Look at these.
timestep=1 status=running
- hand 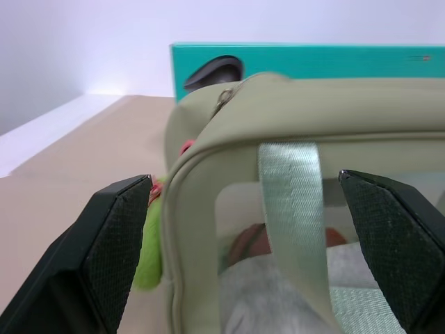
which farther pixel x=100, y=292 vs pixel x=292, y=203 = Pixel x=292, y=203
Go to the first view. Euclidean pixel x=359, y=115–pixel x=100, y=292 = 10.9 cm
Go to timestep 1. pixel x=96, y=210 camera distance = 7.1 cm
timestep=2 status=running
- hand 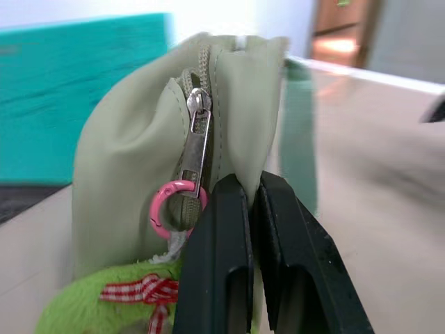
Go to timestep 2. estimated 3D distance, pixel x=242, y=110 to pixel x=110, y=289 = 7.5 cm
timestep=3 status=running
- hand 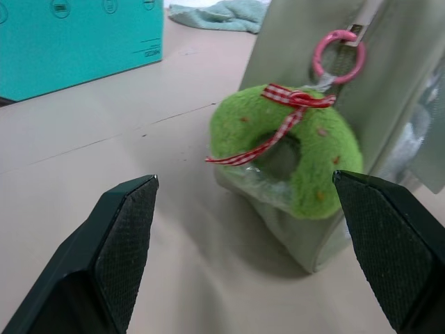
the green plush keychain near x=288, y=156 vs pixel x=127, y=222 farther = The green plush keychain near x=288, y=156
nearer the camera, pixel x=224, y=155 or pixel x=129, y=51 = Pixel x=224, y=155
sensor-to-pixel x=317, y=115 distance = 12.3 cm
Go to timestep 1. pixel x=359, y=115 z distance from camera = 11.1 cm
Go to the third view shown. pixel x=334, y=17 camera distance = 13.0 cm
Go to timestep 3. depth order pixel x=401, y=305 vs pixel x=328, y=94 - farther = Pixel x=328, y=94
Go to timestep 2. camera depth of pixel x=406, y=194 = 27.5 cm
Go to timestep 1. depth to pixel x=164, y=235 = 12.4 cm
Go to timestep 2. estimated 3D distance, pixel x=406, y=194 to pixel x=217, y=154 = 25.8 cm
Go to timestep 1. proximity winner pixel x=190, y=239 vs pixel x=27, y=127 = Pixel x=190, y=239
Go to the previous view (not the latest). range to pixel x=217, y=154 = 10.2 cm
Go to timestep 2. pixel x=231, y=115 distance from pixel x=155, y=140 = 3.1 cm
